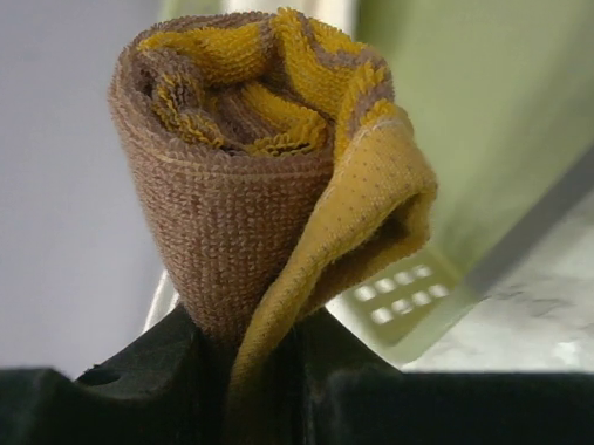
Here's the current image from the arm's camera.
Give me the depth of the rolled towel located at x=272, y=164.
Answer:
3.4 inches
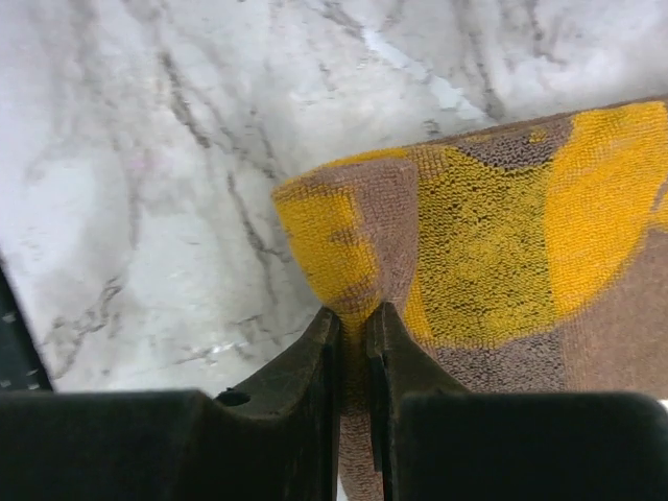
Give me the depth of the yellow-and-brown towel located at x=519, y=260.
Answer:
6.2 inches
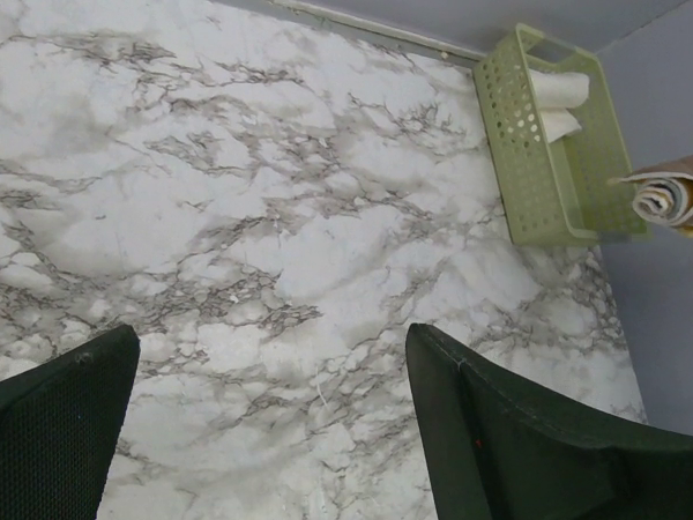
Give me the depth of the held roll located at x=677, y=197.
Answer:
21.4 inches
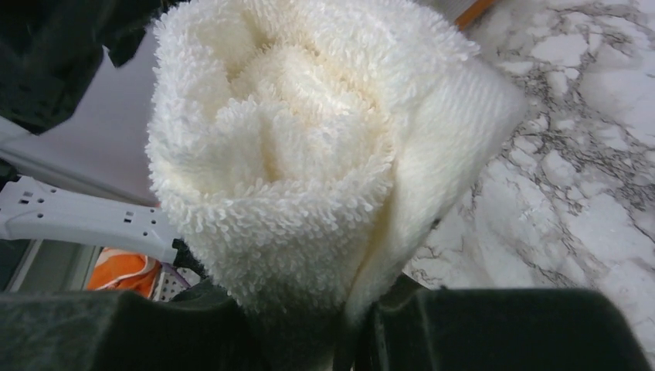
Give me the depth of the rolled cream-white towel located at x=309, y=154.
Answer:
2.6 inches
